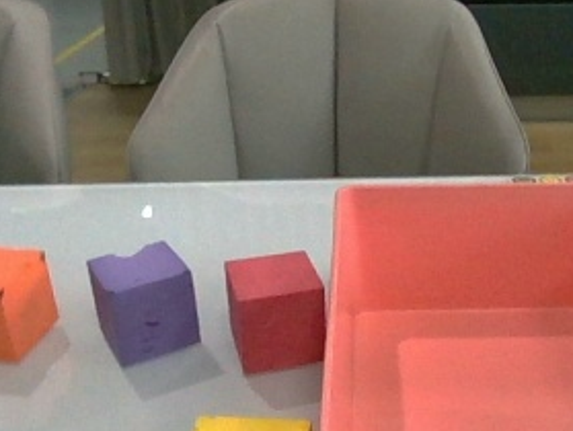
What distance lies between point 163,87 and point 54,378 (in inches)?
20.48

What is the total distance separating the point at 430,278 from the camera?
2.003 feet

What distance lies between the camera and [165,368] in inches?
22.73

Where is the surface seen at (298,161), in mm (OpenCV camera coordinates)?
(17, -68, 1069)

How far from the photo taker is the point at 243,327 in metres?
0.543

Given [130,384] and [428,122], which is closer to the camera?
[130,384]

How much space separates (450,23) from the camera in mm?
1021

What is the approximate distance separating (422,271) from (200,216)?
285 mm

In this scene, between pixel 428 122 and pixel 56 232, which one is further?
pixel 428 122

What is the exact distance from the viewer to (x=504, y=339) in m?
0.581

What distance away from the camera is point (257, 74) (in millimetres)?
1049

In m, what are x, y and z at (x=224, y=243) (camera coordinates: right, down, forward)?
(-0.055, 0.027, 0.758)

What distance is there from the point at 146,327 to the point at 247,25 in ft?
1.868

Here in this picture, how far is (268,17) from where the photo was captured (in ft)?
3.449

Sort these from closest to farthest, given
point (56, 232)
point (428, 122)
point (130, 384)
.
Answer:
point (130, 384), point (56, 232), point (428, 122)

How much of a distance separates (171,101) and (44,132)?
16.1cm

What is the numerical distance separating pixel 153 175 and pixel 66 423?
480mm

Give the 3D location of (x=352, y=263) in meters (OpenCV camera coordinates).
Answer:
(0.046, 0.034, 0.572)

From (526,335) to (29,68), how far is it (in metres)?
0.738

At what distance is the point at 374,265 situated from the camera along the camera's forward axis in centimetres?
61.0

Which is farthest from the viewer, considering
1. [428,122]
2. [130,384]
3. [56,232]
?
[428,122]

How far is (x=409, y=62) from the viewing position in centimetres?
102.6
